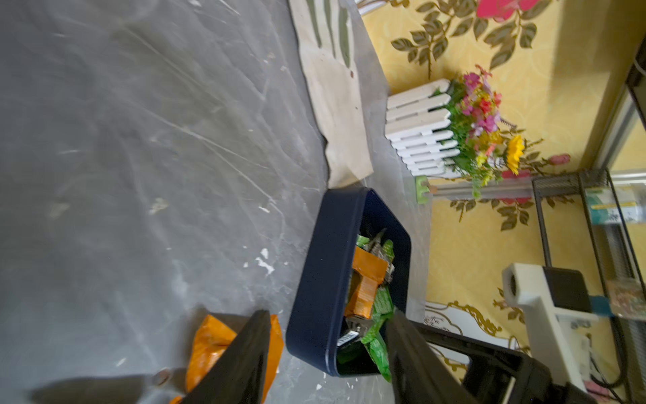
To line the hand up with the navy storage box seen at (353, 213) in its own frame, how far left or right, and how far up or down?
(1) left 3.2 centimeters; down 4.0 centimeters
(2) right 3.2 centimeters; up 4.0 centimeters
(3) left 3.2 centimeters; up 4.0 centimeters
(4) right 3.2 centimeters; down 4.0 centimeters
4
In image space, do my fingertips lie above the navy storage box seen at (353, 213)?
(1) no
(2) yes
1
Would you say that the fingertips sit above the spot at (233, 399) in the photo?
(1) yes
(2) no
1
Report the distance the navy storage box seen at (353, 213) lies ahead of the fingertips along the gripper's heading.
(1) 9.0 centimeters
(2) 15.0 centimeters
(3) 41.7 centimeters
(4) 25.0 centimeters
2
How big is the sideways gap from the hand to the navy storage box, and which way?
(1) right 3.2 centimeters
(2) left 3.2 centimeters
1
